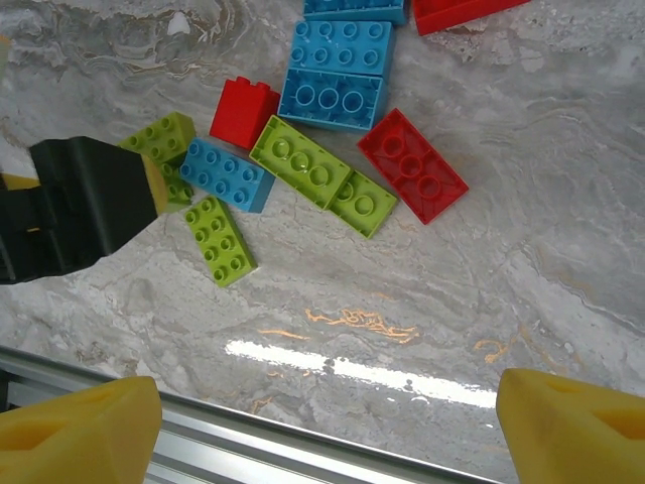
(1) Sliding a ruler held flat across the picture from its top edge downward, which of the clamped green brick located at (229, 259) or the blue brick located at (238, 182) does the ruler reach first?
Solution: The blue brick
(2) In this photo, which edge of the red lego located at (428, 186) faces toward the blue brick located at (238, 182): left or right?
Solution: Left
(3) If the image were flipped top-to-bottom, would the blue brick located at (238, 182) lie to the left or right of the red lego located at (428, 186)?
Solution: Left
